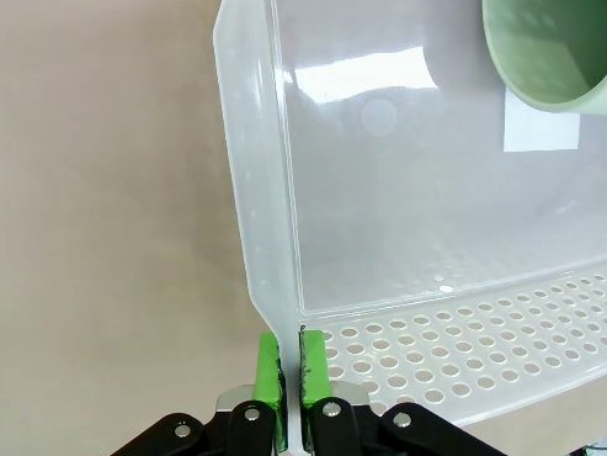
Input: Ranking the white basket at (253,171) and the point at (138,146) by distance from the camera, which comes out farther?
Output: point at (138,146)
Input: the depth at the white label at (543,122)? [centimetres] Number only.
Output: 19.1
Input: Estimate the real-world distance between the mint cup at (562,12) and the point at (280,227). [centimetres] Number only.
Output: 16.2
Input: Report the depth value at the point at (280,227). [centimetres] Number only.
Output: 11.0
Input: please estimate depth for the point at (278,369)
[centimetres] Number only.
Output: 12.0
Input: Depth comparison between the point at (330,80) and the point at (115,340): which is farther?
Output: point at (115,340)
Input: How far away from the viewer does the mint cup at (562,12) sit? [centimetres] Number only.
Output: 15.9
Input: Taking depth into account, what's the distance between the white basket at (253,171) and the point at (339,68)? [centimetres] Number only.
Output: 8.7
